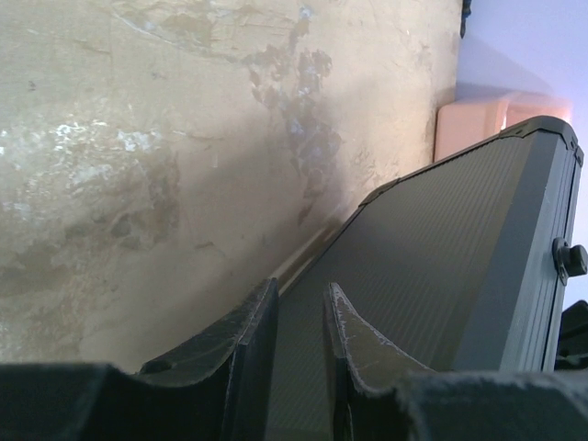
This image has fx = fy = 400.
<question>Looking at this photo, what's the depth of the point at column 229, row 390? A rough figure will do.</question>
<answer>approximately 8 cm</answer>
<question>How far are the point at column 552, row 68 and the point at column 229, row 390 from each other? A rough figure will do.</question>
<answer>approximately 91 cm</answer>
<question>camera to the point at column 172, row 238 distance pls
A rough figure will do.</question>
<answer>approximately 28 cm</answer>
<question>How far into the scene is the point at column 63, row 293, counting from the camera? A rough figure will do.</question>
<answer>approximately 23 cm</answer>
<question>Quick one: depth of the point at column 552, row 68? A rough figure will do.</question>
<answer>approximately 74 cm</answer>
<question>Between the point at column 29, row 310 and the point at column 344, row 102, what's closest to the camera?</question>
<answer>the point at column 29, row 310</answer>
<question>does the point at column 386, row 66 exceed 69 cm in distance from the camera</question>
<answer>no</answer>
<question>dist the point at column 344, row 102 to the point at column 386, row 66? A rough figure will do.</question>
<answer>approximately 12 cm</answer>
